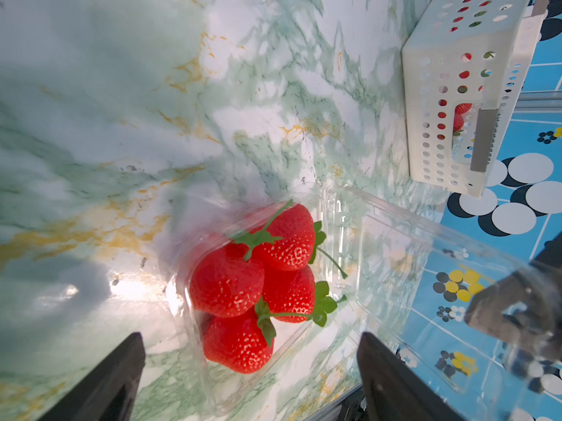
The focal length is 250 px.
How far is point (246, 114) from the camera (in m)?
0.14
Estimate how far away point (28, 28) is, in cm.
7.5
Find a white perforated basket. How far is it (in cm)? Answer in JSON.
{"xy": [470, 46], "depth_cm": 20.6}
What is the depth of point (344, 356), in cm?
35.6
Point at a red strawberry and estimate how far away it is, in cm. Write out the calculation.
Location: (235, 347)
Edges: (204, 352), (264, 337)
Apparent size = √((264 − 204)² + (352 − 337)²) = 62 px
Real size ≈ 3.5 cm
Depth = focal length × real size / apparent size = 250 × 3.5 / 62 = 14.1 cm
